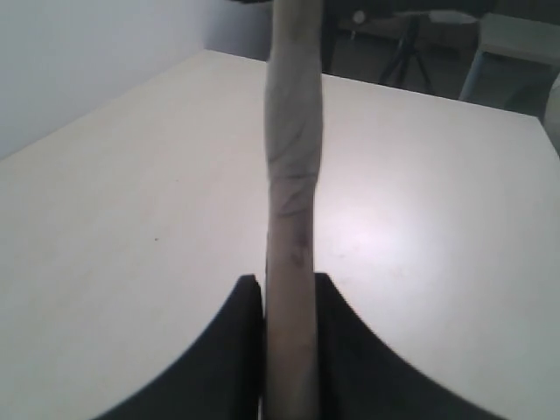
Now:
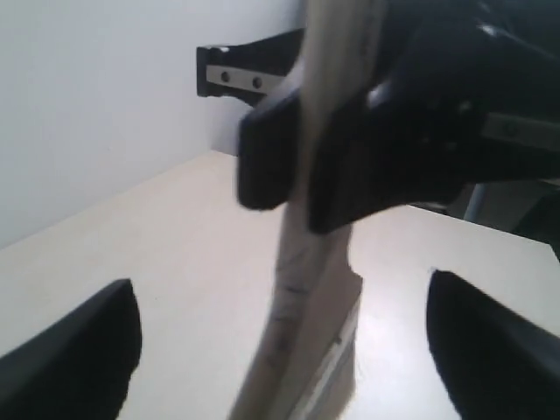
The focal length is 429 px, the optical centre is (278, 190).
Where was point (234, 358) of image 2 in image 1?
[256, 223]
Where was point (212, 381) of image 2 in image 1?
[239, 241]
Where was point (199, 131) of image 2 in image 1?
[192, 29]
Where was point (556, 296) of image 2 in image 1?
[542, 162]
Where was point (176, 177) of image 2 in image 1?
[175, 77]
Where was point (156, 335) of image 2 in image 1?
[184, 209]
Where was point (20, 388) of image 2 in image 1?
on the gripper
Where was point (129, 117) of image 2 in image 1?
[123, 13]
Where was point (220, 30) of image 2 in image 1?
out of view
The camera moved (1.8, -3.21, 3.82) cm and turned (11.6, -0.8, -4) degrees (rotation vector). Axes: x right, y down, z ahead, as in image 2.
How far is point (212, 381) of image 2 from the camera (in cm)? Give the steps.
Same point in image 1: (239, 241)
Lens distortion: small
Corrected for the turn = (239, 241) rotated by (-11.6, 0.8, 4) degrees = (237, 330)
Disparity in y = 330 - 381 = -51 px
Pixels from centre = 330 - 190 = 140 px
Depth = (focal length · move down - pixels from centre · move ahead) / disparity = (429 · (-3.21) - 140 · 3.82) / (-51) = (-1377.09 - 534.8) / (-51) = -1911.89 / (-51) = 37.5 cm
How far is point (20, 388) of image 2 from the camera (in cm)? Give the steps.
Same point in image 1: it moves with the camera, so can't triangulate
Estimated depth ≈ 6.9 cm
